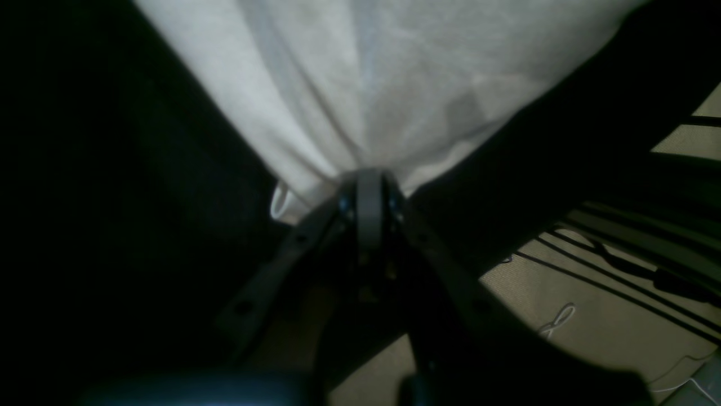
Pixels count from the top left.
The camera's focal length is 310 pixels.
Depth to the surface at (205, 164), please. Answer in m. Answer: 0.126 metres
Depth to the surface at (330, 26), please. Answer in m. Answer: 0.115 metres
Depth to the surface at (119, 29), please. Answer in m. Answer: 0.106 metres
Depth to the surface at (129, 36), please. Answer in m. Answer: 0.108 metres
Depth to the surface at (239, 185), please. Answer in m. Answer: 0.128 metres
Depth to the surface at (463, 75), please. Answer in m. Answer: 0.125 metres
